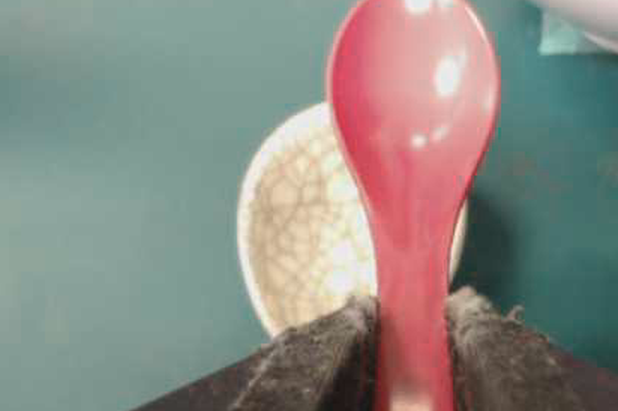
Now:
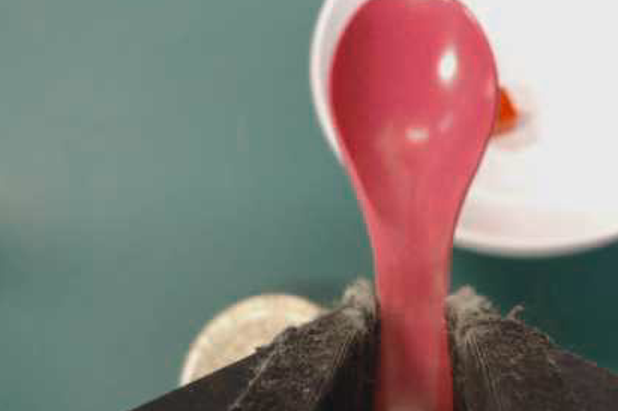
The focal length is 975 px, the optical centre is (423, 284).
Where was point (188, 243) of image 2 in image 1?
[253, 71]
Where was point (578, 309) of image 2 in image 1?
out of view
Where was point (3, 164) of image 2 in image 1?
out of view
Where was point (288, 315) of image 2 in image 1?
hidden
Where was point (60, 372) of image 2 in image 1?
[93, 200]
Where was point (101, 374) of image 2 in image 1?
[142, 203]
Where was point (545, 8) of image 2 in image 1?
out of view
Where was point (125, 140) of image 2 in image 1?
out of view
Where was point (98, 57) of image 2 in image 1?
out of view
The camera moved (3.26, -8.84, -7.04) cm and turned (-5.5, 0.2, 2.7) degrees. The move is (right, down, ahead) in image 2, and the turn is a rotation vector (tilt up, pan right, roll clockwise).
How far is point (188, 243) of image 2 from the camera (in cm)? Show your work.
In image 1: (253, 71)
Lens distortion: small
With the camera's turn undone = (253, 71) rotated by (5.5, -0.2, -2.7) degrees = (233, -21)
Shift in y = -21 - 243 = -264 px
Pixels from centre = -21 - 284 = -305 px
Depth = (focal length * move down - pixels from centre * move ahead) / shift = (975 * (-8.84) - (-305) * (-7.04)) / (-264) = (-8619 - 2147.2) / (-264) = -10766.2 / (-264) = 40.8 cm
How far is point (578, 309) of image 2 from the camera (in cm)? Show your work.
In image 1: out of view, so can't triangulate
Estimated depth ~ 38.2 cm
